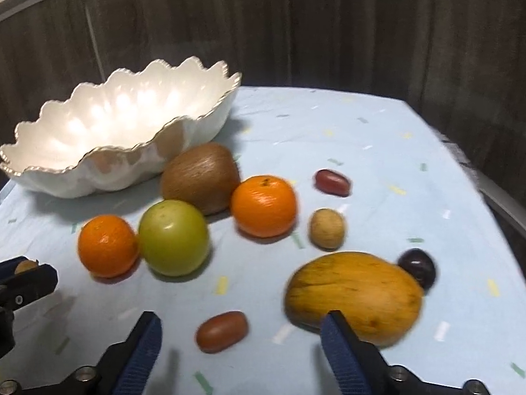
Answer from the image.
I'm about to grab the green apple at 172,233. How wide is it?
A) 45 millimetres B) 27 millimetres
A
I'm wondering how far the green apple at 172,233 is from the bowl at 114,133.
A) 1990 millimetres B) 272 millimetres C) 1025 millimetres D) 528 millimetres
B
